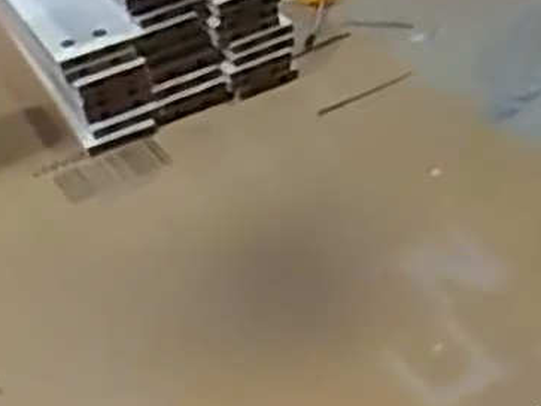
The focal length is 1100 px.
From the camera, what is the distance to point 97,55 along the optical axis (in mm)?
1048

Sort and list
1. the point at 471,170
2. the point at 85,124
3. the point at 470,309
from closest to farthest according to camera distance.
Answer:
the point at 470,309
the point at 471,170
the point at 85,124

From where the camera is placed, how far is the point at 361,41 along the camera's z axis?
1.195m

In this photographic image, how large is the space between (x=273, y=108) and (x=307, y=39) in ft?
0.452

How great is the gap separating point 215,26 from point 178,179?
0.572 ft

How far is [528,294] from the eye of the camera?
83.2 centimetres

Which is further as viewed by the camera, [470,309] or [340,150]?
[340,150]

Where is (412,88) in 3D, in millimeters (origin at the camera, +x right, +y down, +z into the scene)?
(143, -115, 1098)

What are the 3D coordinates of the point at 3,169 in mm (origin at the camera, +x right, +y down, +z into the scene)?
(-255, -33, 1071)

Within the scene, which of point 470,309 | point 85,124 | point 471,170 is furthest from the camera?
point 85,124

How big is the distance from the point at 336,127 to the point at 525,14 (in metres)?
0.300

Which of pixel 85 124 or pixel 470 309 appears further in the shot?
pixel 85 124

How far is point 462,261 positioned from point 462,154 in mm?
166

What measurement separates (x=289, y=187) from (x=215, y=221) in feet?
0.241

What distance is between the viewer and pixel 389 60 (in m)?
1.147

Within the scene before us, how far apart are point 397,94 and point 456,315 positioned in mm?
333

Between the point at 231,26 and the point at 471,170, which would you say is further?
the point at 231,26

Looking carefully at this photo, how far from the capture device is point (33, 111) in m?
1.158

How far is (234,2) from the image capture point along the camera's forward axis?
1082 mm

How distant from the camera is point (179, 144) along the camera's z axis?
106.7 cm

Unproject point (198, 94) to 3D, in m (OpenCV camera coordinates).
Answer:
(-0.072, -0.109, 1.109)

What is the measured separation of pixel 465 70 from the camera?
3.703ft

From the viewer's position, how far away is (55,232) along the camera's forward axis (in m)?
0.986
